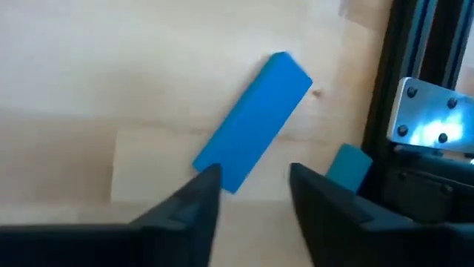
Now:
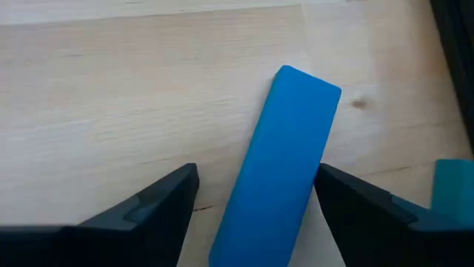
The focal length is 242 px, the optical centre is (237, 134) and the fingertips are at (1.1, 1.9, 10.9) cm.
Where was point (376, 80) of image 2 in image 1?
[332, 81]
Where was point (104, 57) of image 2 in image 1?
out of view
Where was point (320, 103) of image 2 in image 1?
[294, 89]
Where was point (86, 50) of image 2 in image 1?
out of view
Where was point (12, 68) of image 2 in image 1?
out of view
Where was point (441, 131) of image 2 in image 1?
[352, 126]
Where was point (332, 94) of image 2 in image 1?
[305, 85]
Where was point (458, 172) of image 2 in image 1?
[349, 152]
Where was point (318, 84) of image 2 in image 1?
[299, 75]
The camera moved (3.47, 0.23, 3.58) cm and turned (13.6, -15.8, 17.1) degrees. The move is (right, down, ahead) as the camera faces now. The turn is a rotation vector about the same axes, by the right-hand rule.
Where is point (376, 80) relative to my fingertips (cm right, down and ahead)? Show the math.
Same point in image 1: (332, 81)
Lens distortion: small
Corrected for the turn = (332, 81) rotated by (-13.6, 15.8, -17.1) degrees = (399, 96)
Parallax in x = 399 - 376 = 23 px
Pixels from centre = 399 - 237 = 162 px
Depth = (focal length × move right - pixels from centre × move ahead) / parallax = (242 × 3.47 - 162 × 3.58) / 23 = (839.74 - 579.96) / 23 = 259.78 / 23 = 11.3 cm
Right of the camera = (x - centre x) × depth / focal length = (376 - 237) × 11.3 / 242 = 6.5 cm
Down from the camera = (y - centre y) × depth / focal length = (80 - 134) × 11.3 / 242 = -2.5 cm
Offset = (right, down, depth) - fingertips = (6.5, -2.5, 11.3) - (1.1, 1.9, 10.9) = (5.4, -4.4, 0.4) cm
Between the fingers? no
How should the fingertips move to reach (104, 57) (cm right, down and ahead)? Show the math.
Same point in image 1: out of view, so can't triangulate
Depth ≈ 10.7 cm
Right of the camera = (x - centre x) × depth / focal length = (104 - 237) × 10.7 / 242 = -5.9 cm
Down from the camera = (y - centre y) × depth / focal length = (57 - 134) × 10.7 / 242 = -3.4 cm
Offset = (right, down, depth) - fingertips = (-5.9, -3.4, 10.7) - (1.1, 1.9, 10.9) = (-7.0, -5.3, -0.2) cm
Between the fingers? no
